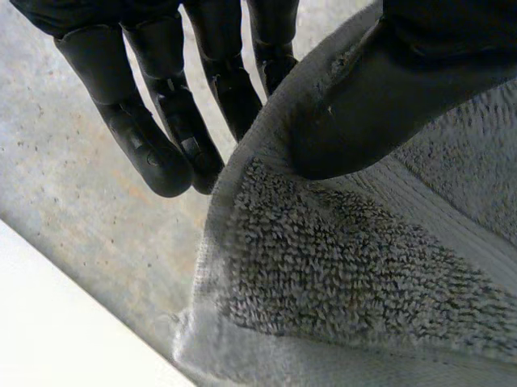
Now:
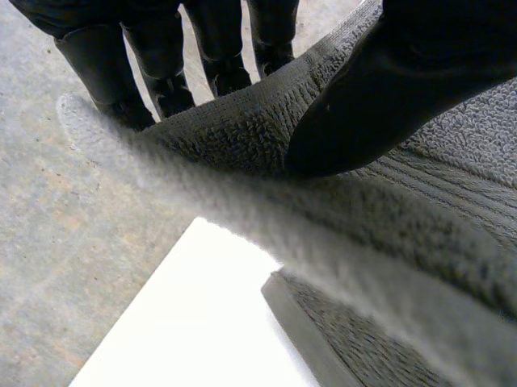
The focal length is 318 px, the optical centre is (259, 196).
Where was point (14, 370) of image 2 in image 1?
out of view
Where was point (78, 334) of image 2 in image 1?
out of view
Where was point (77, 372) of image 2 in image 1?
out of view
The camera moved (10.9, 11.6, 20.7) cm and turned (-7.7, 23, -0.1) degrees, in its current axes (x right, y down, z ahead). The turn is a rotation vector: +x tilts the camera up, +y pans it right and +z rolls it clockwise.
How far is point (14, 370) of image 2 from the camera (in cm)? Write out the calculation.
Same point in image 1: out of view, so can't triangulate
Estimated depth ≈ 44.5 cm
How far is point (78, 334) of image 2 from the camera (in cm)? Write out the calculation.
Same point in image 1: out of view, so can't triangulate
Estimated depth ≈ 47.6 cm
